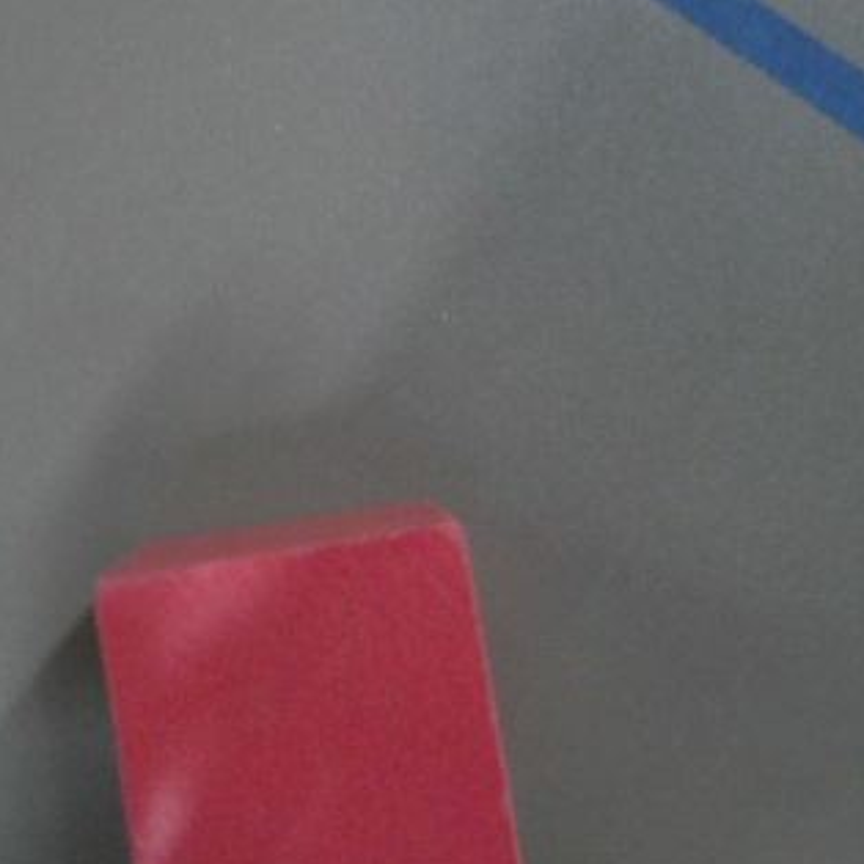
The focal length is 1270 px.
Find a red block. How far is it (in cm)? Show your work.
Location: (312, 763)
Opposite edges: (121, 759), (490, 701)
Size in the image = √((490 - 121)² + (759 - 701)²) = 374 px
True size ≈ 4.8 cm
Distance = focal length × true size / size in the image = 1270 × 4.8 / 374 = 16.3 cm
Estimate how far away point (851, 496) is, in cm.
21.7
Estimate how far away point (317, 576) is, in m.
0.17
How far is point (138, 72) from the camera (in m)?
0.22
